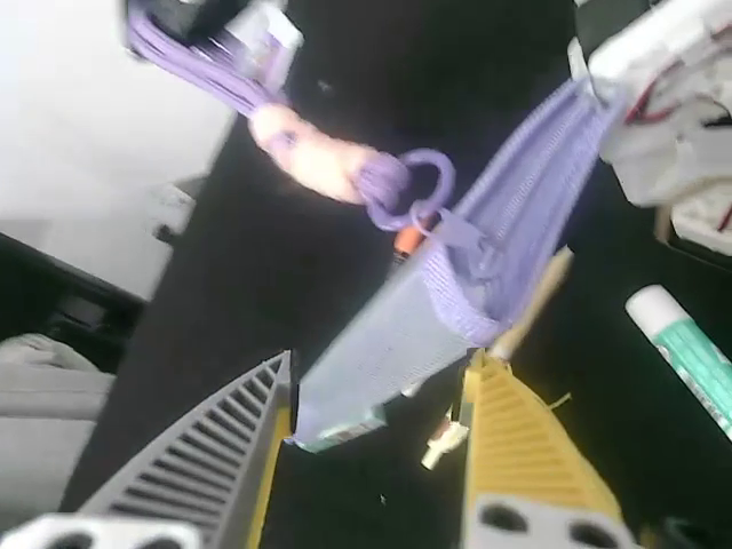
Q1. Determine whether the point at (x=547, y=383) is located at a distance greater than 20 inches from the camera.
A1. No

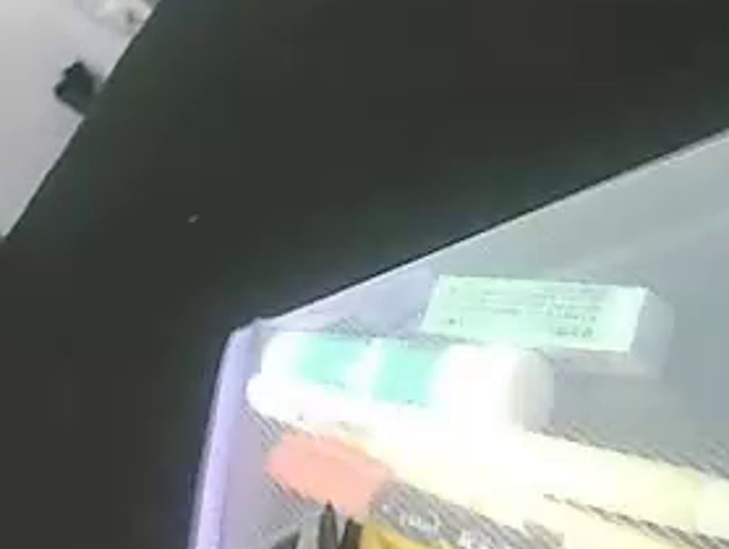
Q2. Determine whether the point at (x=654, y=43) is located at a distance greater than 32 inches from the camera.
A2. No

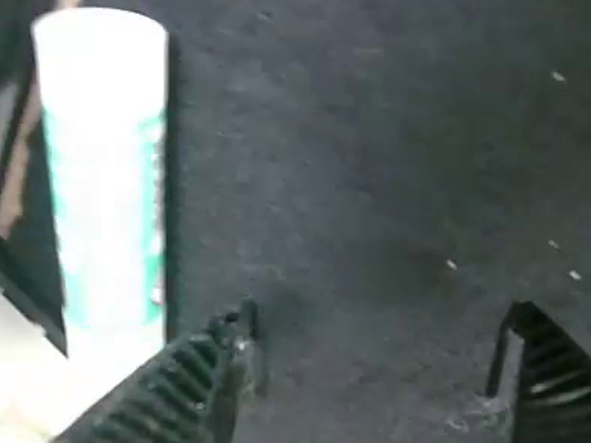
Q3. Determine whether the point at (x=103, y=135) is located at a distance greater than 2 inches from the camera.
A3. Yes

